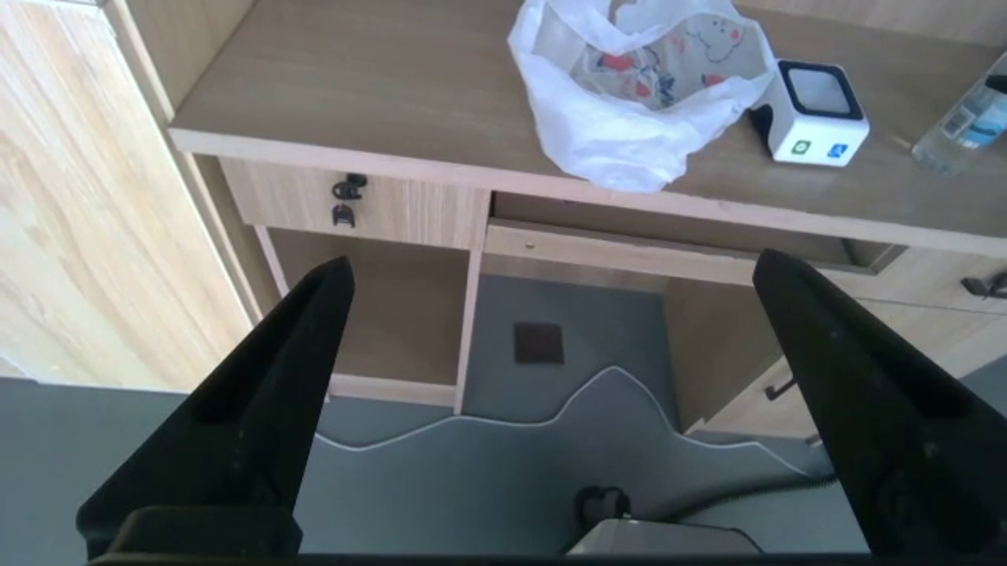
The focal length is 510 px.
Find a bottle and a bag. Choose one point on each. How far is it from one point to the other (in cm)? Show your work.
Bottle: pixel (970, 126), depth ~ 58.8 cm
Bag: pixel (645, 84), depth ~ 65.6 cm
Offset across the image ~ 36.5 cm
Depth offset = 65.6 - 58.8 = 6.8 cm
Total distance = sqrt(offset across the image**2 + depth offset**2) = sqrt(36.5**2 + 6.8**2) = 37.1 cm
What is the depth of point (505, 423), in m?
1.115
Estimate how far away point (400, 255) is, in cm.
118.4
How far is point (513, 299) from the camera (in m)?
1.301
